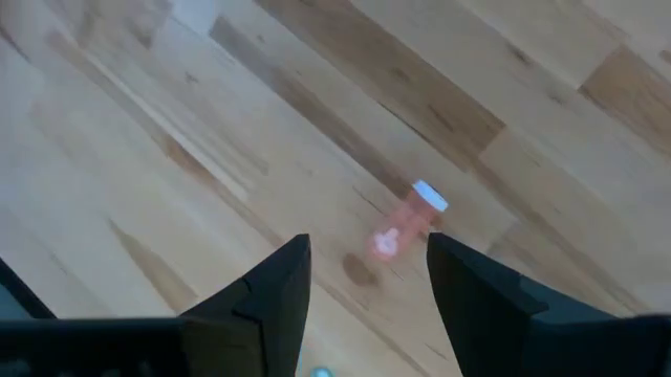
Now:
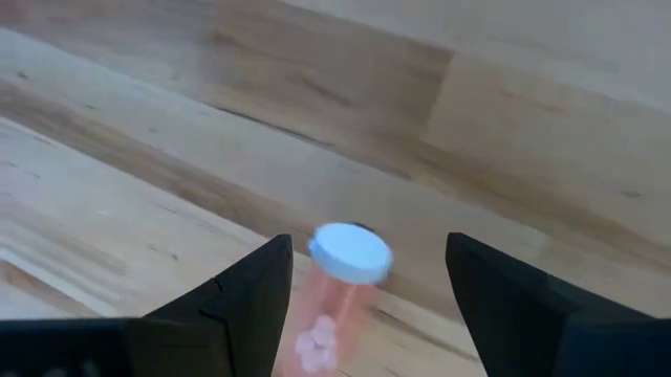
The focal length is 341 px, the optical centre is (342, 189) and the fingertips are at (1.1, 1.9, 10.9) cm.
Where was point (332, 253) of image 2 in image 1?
[417, 192]
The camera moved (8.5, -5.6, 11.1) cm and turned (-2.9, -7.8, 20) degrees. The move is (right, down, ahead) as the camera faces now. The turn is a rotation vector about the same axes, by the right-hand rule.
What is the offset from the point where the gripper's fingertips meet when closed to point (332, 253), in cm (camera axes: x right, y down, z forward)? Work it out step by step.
In image 1: (417, 192)
Lens distortion: small
With the camera's turn undone = (417, 192) rotated by (2.9, 7.8, -20) degrees = (460, 140)
Parallax in x = 460 - 332 = 128 px
Pixels from centre = 460 - 342 = 118 px
Depth = (focal length × move right - pixels from centre × move ahead) / parallax = (341 × 8.5 - 118 × 11.1) / 128 = (2898.5 - 1309.8) / 128 = 1588.7 / 128 = 12.4 cm
Right of the camera = (x - centre x) × depth / focal length = (332 - 342) × 12.4 / 341 = -0.4 cm
Down from the camera = (y - centre y) × depth / focal length = (253 - 189) × 12.4 / 341 = 2.3 cm
Offset = (right, down, depth) - fingertips = (-0.4, 2.3, 12.4) - (1.1, 1.9, 10.9) = (-1.5, 0.4, 1.5) cm
If I closed now, would that point be between the fingertips? maybe
